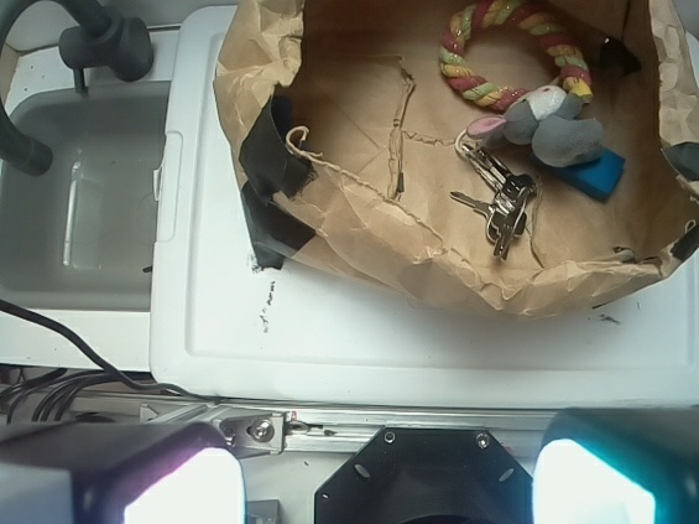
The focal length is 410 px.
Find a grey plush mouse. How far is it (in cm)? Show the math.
Pixel: (540, 120)
Edges: (533, 146), (550, 85)
Size in pixels = √((550 − 533)² + (146 − 85)²) = 63 px
Physical size ≈ 3.8 cm
Distance from the camera = focal length × physical size ÷ size in pixels = 410 × 3.8 ÷ 63 = 24.7 cm
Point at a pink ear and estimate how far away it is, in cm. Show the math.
Pixel: (485, 126)
Edges: (468, 135), (502, 118)
Size in pixels = √((502 − 468)² + (135 − 118)²) = 38 px
Physical size ≈ 2.5 cm
Distance from the camera = focal length × physical size ÷ size in pixels = 410 × 2.5 ÷ 38 = 27.0 cm
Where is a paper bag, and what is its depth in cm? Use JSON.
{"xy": [342, 118], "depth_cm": 29.4}
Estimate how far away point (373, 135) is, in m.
0.293
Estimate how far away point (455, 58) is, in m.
0.281
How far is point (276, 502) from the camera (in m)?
0.279
